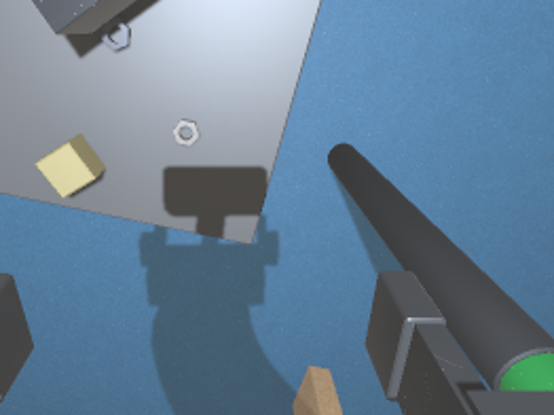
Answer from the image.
If I'm looking through this camera, how far away is the block at column 70, row 166?
A) 33 cm
B) 66 cm
A)
camera to the surface at column 339, row 47 distance pls
A) 176 cm
B) 121 cm
C) 83 cm
B)
i need the depth for the nut at column 180, row 138
A) 36 cm
B) 12 cm
C) 21 cm
A)
Depth reading at the surface at column 415, row 30?
A) 122 cm
B) 238 cm
A)
Is the surface at column 111, row 168 in front of the surface at column 347, row 369, as seen from the camera?
A) No
B) Yes
B)
The surface at column 246, row 392 and the surface at column 364, row 151: which one is nearer to the camera?
A) the surface at column 364, row 151
B) the surface at column 246, row 392
A)
So how far is the block at column 70, row 166 from the nut at column 180, row 138?
A) 9 cm
B) 16 cm
A)
